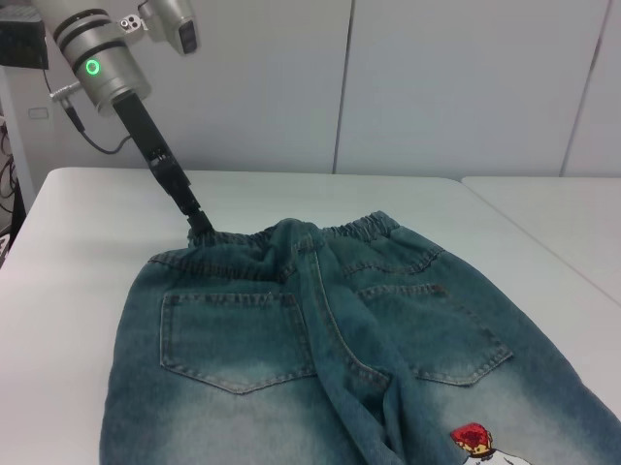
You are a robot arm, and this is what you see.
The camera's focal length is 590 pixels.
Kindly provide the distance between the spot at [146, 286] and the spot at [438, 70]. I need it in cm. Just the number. 50.2
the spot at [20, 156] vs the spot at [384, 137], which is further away spot at [20, 156]
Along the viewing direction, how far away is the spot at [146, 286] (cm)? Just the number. 50.8
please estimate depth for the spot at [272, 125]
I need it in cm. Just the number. 80.8
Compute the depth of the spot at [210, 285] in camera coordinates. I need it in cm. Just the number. 52.0
